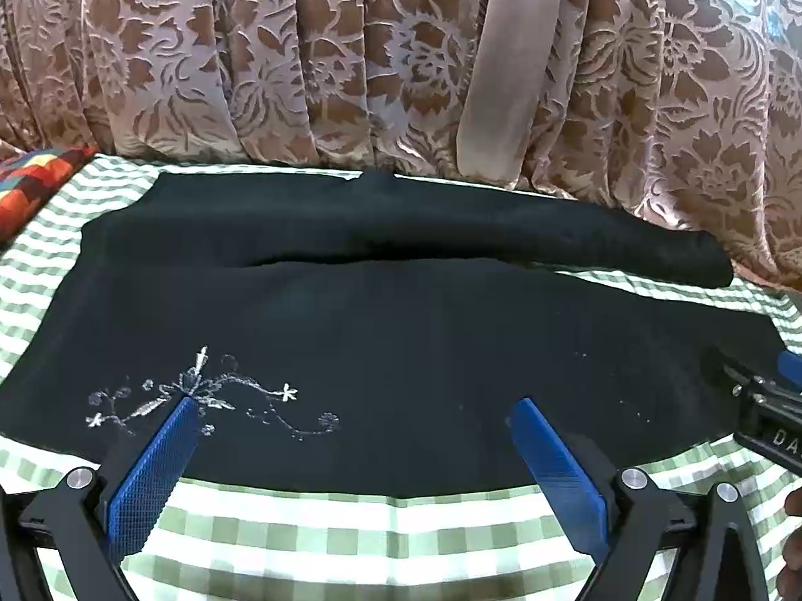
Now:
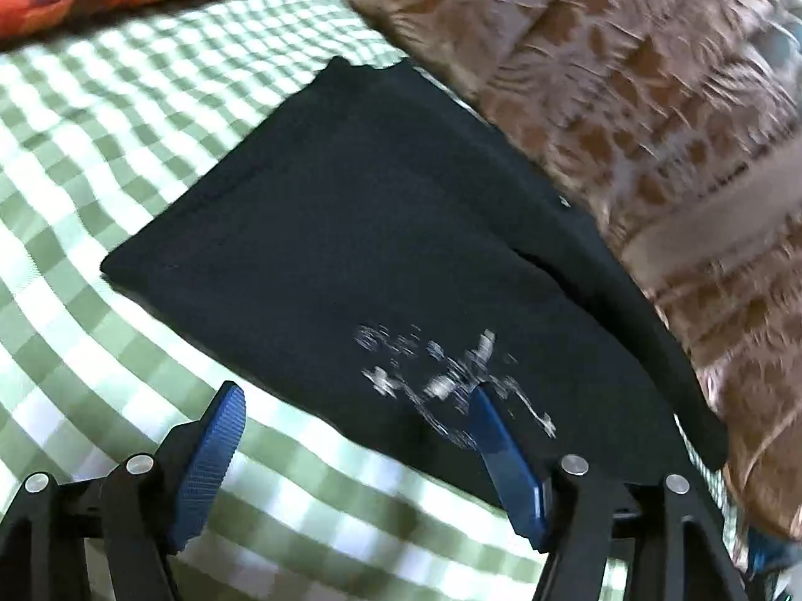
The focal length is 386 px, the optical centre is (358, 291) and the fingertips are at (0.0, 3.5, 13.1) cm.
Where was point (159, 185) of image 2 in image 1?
[3, 372]
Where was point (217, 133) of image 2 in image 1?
[30, 326]
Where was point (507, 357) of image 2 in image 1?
[223, 357]
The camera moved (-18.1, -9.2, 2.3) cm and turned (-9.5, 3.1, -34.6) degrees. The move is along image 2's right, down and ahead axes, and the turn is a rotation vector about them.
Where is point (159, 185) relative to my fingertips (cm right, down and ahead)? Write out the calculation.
Same point in image 1: (3, 372)
Lens distortion: too large to triangulate
Depth ≈ 16.0 cm
Right of the camera ≈ -9.4 cm
Down from the camera ≈ -5.0 cm
Offset = (right, down, depth) − fingertips = (-9.4, -5.0, 16.0) − (0.0, 3.5, 13.1) = (-9.4, -8.5, 2.9) cm
If I closed now, would that point be between the fingertips? no
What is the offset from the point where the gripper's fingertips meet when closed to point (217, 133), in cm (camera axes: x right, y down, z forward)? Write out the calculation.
Same point in image 1: (30, 326)
Lens distortion: too large to triangulate
Depth ≈ 19.8 cm
Right of the camera ≈ -8.1 cm
Down from the camera ≈ -9.1 cm
Offset = (right, down, depth) − fingertips = (-8.1, -9.1, 19.8) − (0.0, 3.5, 13.1) = (-8.1, -12.6, 6.7) cm
If I closed now, would that point be between the fingertips? no
